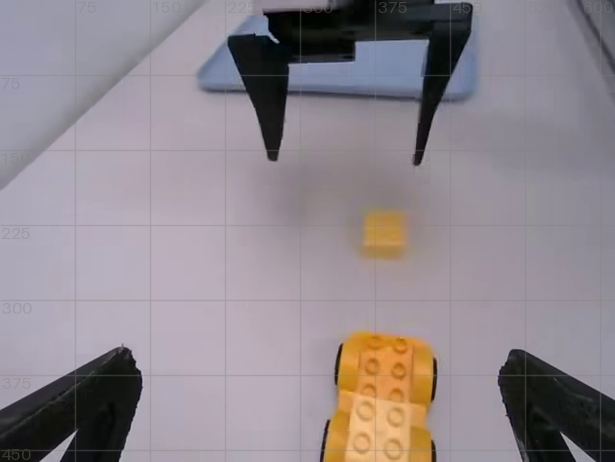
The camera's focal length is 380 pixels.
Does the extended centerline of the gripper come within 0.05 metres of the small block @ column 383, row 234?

Nope.

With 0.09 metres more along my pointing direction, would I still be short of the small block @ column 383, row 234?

Yep.

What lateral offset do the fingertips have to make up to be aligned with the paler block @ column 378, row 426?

0.032 metres right.

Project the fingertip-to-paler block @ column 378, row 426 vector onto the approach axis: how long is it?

About 0.061 metres.

